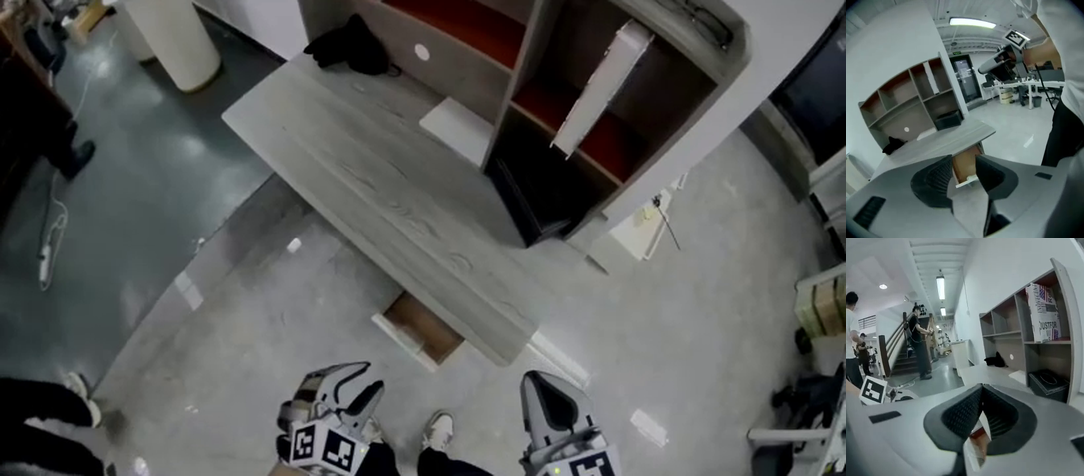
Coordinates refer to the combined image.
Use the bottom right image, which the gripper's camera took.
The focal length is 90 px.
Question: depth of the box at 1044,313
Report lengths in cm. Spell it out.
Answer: Twenty-seven centimetres

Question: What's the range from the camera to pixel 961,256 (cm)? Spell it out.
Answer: One hundred thirty-six centimetres

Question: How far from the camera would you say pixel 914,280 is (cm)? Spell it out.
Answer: One hundred eighty-one centimetres

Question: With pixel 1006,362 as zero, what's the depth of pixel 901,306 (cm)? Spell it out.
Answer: Three hundred forty-four centimetres

